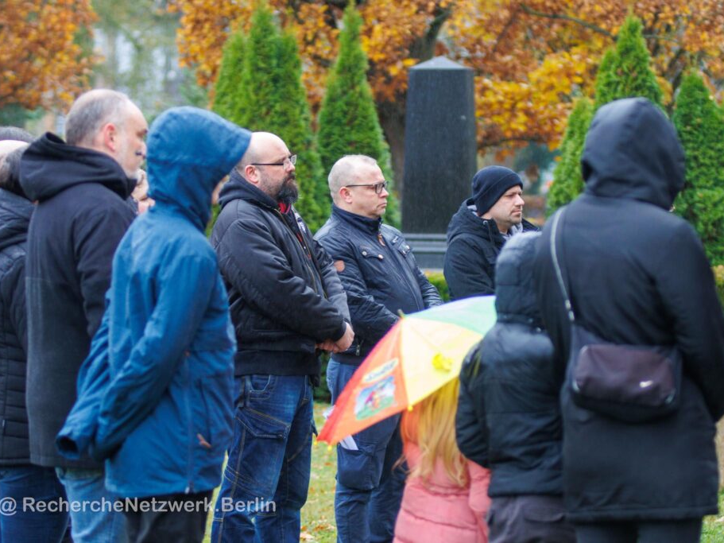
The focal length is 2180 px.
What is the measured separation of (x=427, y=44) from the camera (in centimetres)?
3753

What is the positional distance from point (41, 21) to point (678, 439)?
119ft

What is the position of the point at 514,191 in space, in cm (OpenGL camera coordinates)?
(80, 42, -1141)

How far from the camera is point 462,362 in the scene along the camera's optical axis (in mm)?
6901

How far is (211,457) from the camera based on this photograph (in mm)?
6510

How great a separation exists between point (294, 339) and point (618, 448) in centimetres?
385

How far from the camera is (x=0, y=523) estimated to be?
27.5 ft

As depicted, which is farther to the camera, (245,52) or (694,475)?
(245,52)

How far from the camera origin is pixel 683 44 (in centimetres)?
3501

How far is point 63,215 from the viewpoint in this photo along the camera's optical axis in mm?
7126

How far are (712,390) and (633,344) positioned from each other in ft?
0.83

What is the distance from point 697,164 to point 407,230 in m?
4.60

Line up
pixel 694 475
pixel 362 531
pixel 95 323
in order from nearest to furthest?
pixel 694 475 < pixel 95 323 < pixel 362 531

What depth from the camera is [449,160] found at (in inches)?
870

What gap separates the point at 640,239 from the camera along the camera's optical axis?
5.94 meters

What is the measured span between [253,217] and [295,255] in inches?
14.6

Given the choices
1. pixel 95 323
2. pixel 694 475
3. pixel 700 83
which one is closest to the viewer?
pixel 694 475

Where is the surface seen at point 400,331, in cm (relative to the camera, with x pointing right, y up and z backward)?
(13, -20, -736)

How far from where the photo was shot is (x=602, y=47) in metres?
37.1

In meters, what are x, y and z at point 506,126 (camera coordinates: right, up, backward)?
(2.39, 2.39, -35.99)

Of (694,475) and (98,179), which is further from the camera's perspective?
(98,179)

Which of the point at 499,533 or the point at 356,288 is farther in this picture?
the point at 356,288

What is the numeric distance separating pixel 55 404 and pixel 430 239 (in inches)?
593
